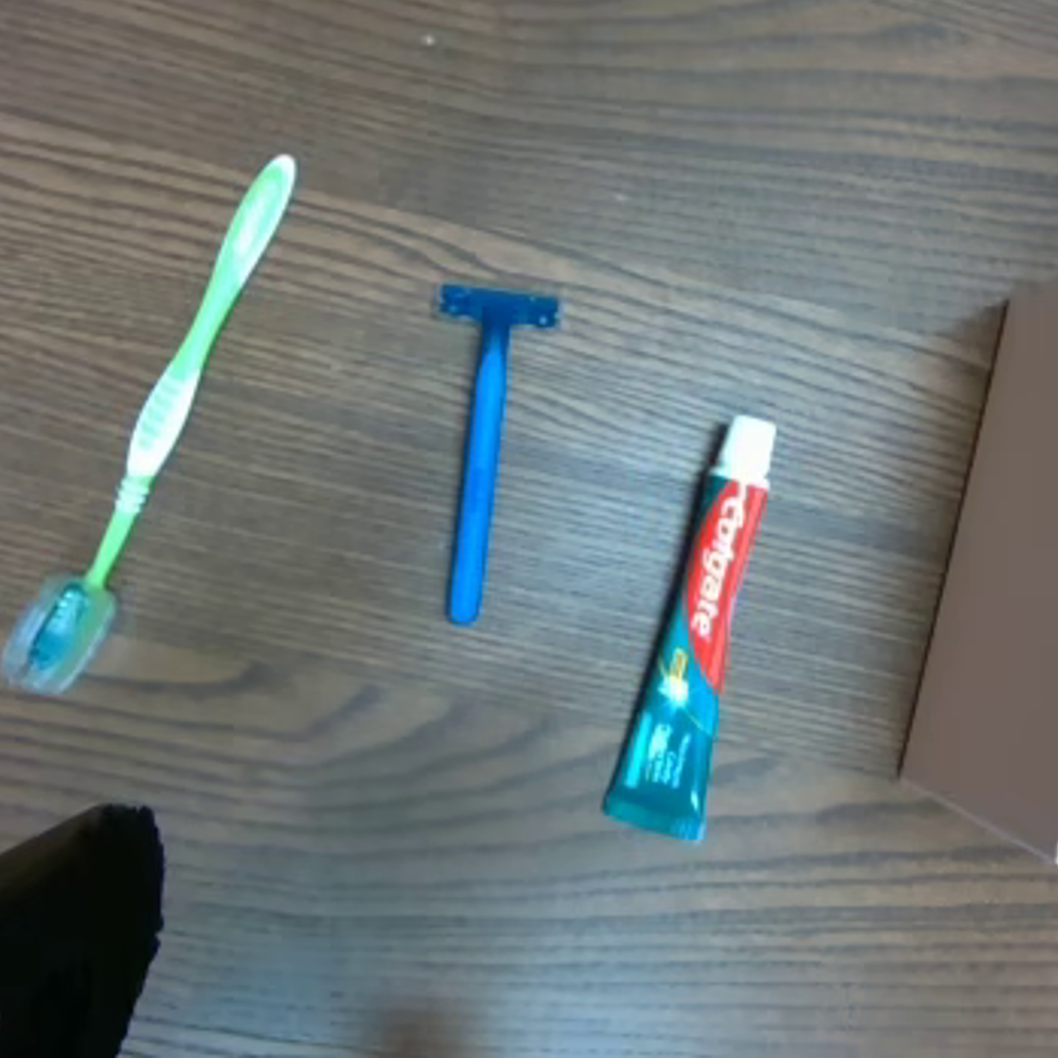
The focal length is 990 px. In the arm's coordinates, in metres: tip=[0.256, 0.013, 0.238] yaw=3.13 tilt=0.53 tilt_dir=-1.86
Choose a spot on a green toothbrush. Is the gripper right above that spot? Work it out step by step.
Green toothbrush: at (59, 635)
Spot straight below the gripper: (507, 650)
Gap right in the image ≈ -0.138 m
Gap up in the image ≈ 0.006 m
Image right, in the arm's axes = (cos(yaw), sin(yaw)) = (cos(3.13), sin(3.13)) = (-1.000, 0.012)
Image up, in the arm's axes = (-sin(yaw), cos(yaw)) = (-0.012, -1.000)
Move = gap right × image right + gap up × image up = -0.138 × (-1.000, 0.012) + 0.006 × (-0.012, -1.000) = (0.138, -0.008) m
Target = tip + move = (0.256, 0.013) + (0.138, -0.008) = (0.394, 0.005) m
Distance to move = √(0.138² + (-0.008)²) = 0.138 m
Lined up (within 0.02 m)? 0.138 ≥ 0.02, so no
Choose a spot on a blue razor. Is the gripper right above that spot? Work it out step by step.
Blue razor: at (504, 310)
Spot straight below the gripper: (507, 650)
Gap right in the image ≈ -0.003 m
Gap up in the image ≈ 0.116 m
Image right, in the arm's axes = (cos(yaw), sin(yaw)) = (cos(3.13), sin(3.13)) = (-1.000, 0.012)
Image up, in the arm's axes = (-sin(yaw), cos(yaw)) = (-0.012, -1.000)
Move = gap right × image right + gap up × image up = -0.003 × (-1.000, 0.012) + 0.116 × (-0.012, -1.000) = (0.002, -0.116) m
Target = tip + move = (0.256, 0.013) + (0.002, -0.116) = (0.258, -0.103) m
Distance to move = √(0.002² + (-0.116)²) = 0.116 m
Lined up (within 0.02 m)? 0.116 ≥ 0.02, so no
